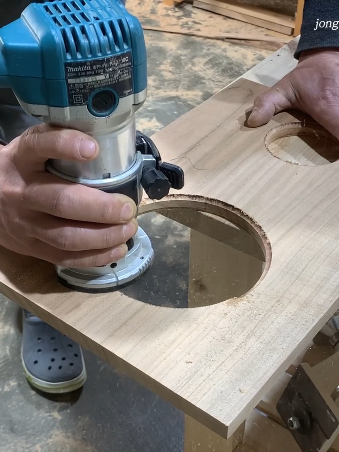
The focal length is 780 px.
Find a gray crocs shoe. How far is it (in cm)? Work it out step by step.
Position in the image: (50, 358)
Edges: (23, 311), (73, 390)
Size in pixels = √((73 - 23)² + (390 - 311)²) = 93 px
Physical size ≈ 13.9 cm
Distance from the camera = focal length × physical size / size in pixels = 780 × 13.9 / 93 = 116.6 cm
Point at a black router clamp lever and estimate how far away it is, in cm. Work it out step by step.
Position in the image: (158, 173)
Edges: (137, 130), (167, 194)
Size in pixels = √((167 - 137)² + (194 - 130)²) = 71 px
Physical size ≈ 6.0 cm
Distance from the camera = focal length × physical size / size in pixels = 780 × 6.0 / 71 = 65.9 cm
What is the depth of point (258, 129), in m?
0.87
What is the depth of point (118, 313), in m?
0.66
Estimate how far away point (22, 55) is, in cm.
55.5
